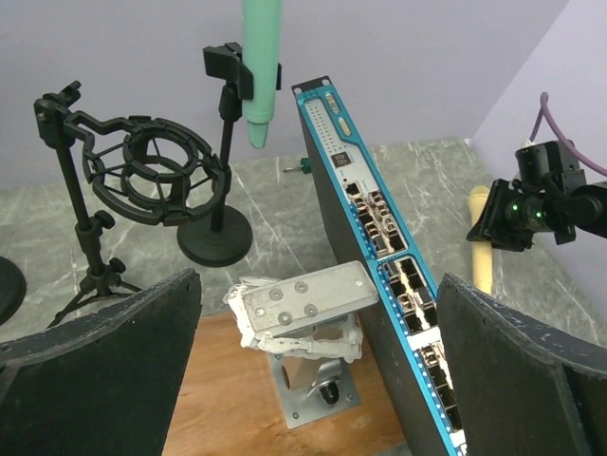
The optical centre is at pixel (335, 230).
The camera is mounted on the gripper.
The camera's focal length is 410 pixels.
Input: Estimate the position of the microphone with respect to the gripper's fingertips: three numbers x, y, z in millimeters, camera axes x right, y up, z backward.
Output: [-56, 172, -210]
